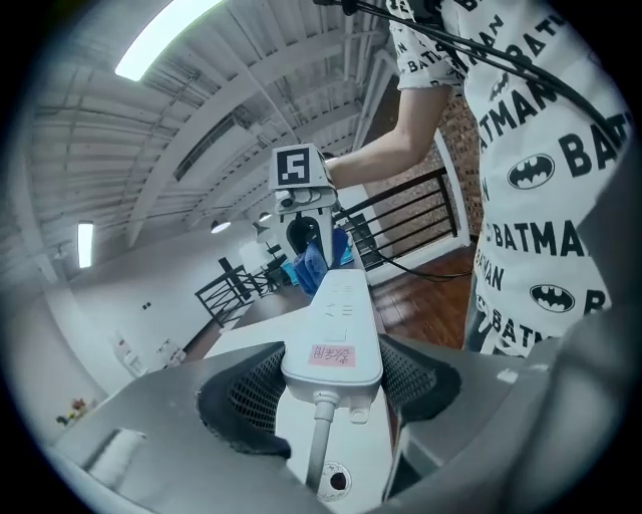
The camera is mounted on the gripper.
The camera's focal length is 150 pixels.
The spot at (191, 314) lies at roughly 2.662 m from the camera.
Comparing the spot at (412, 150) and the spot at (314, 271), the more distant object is the spot at (412, 150).
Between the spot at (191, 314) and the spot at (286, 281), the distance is 3.389 m.
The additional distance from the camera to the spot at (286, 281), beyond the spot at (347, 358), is 0.955 m.
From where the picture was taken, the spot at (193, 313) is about 2.714 m away.
